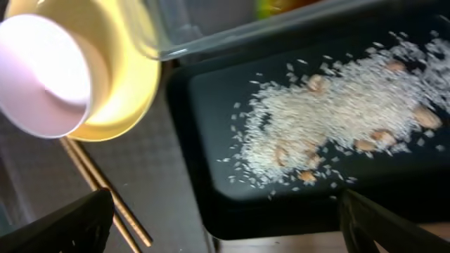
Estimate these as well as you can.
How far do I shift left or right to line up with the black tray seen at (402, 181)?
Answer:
18.7 cm to the right.
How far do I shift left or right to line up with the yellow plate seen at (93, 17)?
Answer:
14.4 cm to the left.
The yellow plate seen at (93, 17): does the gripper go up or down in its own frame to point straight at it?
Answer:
Up.
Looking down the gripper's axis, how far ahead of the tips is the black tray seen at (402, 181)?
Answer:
12.0 cm.
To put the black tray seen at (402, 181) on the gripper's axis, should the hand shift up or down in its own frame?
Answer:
Down.
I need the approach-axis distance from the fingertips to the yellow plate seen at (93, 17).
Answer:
20.2 cm.
